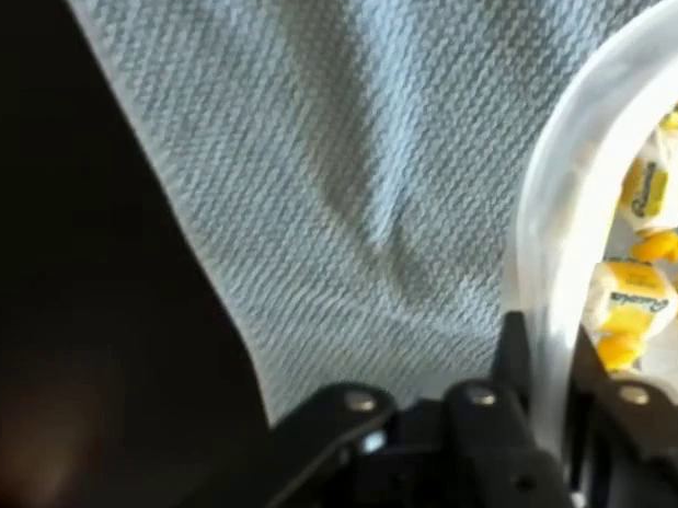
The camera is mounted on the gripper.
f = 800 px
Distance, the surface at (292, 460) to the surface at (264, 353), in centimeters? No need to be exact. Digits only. 28
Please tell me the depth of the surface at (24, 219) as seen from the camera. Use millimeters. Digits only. 362
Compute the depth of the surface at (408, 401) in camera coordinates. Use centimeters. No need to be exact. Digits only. 39
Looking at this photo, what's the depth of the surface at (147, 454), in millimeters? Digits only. 466
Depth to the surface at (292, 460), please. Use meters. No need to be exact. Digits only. 0.11
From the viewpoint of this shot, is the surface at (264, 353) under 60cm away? Yes.
